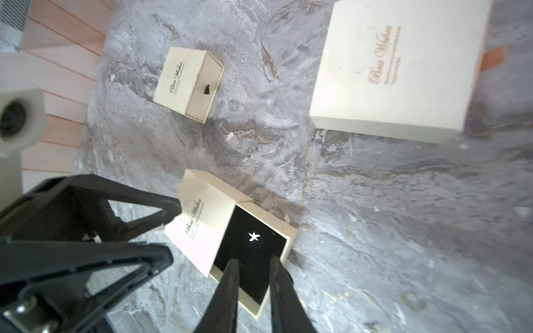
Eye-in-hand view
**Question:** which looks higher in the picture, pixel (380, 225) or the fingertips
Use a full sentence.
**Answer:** In the picture, pixel (380, 225) appears higher than the fingertips.

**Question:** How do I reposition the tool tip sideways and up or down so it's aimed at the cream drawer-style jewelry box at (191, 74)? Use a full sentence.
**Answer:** The planar move that aligns the end effector with the cream drawer-style jewelry box at (191, 74) is 8.4 centimetres left and 7.7 centimetres up.

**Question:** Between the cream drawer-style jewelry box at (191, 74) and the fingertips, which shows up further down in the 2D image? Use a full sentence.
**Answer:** The fingertips are further down in the 2D image.

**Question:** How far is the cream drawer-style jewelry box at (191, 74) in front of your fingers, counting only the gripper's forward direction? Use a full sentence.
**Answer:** Depth-wise, along the approach, the cream drawer-style jewelry box at (191, 74) lies in front of the fingers by 19.6 centimetres.

